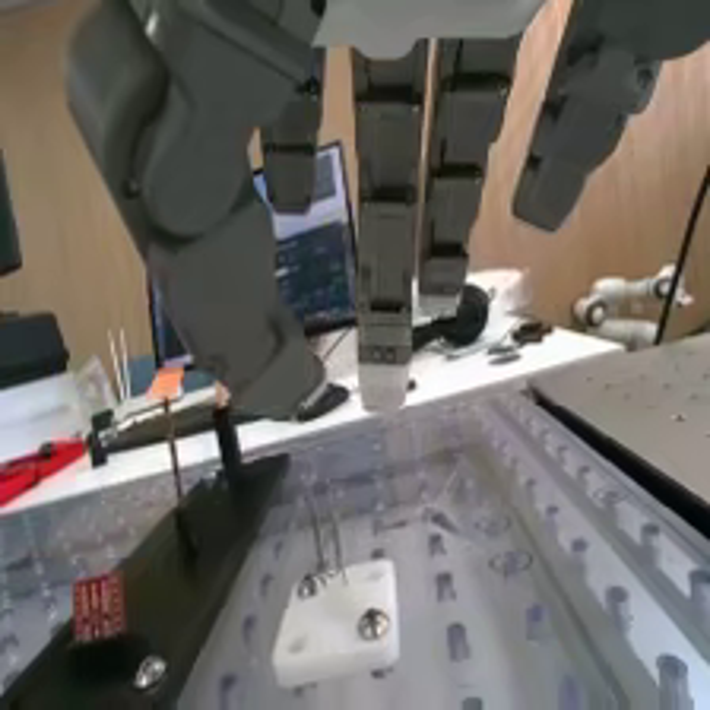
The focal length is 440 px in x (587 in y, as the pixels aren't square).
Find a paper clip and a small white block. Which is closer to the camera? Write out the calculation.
Paper clip: pixel (337, 543), depth ≈ 20.2 cm
Small white block: pixel (331, 632), depth ≈ 13.7 cm
Comparison: 13.7 < 20.2
Closer: small white block
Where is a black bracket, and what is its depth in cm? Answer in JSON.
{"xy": [207, 546], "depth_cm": 21.2}
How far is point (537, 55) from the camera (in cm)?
238.7
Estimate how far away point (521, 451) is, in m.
0.24
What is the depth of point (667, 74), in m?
2.48
